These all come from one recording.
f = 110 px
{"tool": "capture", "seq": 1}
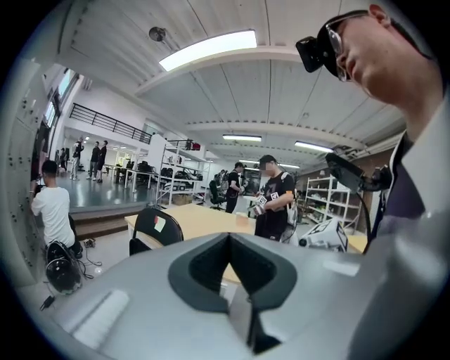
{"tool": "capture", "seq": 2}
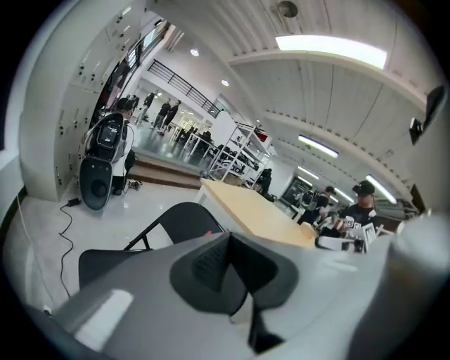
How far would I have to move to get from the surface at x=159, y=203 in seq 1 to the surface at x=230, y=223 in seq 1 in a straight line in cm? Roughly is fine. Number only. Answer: 257
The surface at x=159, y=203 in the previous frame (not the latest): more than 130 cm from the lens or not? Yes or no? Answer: yes
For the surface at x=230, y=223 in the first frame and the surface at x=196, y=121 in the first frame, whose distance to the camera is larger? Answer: surface at x=196, y=121 in the first frame
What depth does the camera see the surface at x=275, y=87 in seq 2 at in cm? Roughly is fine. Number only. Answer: 176
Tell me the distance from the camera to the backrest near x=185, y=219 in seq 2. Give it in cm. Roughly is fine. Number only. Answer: 39
